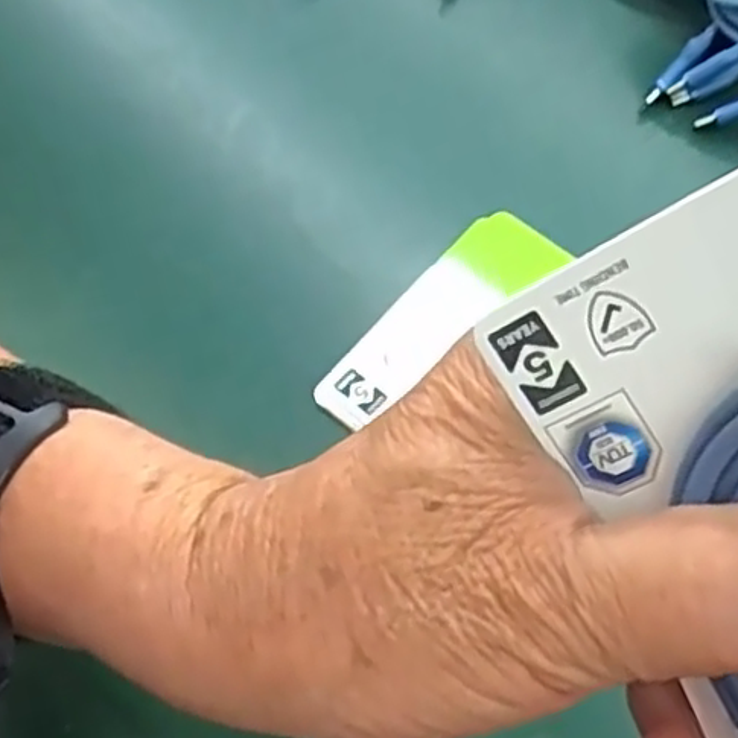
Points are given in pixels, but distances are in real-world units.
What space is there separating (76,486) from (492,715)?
9.3cm

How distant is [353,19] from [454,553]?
0.371 meters

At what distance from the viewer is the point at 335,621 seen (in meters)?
0.161

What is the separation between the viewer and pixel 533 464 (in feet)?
0.527

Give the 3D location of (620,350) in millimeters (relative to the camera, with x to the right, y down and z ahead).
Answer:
(42, -3, 156)

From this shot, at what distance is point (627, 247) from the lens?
0.489ft

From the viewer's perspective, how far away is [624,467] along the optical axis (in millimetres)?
164

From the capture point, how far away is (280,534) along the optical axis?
0.171 metres

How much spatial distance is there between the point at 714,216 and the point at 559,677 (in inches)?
3.06

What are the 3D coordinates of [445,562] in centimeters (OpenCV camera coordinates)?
(1.3, 3.2, 15.7)

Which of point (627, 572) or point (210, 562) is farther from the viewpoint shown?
point (210, 562)

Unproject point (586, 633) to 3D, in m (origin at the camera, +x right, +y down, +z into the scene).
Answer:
(0.034, 0.042, 0.149)

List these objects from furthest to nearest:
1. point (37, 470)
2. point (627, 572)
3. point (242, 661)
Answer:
point (37, 470) → point (242, 661) → point (627, 572)

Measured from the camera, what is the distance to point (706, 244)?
0.475 feet

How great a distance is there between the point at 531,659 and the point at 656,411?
46 millimetres

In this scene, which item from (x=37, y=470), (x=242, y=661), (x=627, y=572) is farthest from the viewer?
(x=37, y=470)

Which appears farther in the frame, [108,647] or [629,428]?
[108,647]

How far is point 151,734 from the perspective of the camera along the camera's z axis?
27.5 centimetres

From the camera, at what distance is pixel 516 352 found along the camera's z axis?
16.1 cm

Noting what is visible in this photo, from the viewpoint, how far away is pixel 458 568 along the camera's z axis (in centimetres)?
15.6

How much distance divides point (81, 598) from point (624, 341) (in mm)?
113

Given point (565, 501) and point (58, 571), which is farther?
point (58, 571)
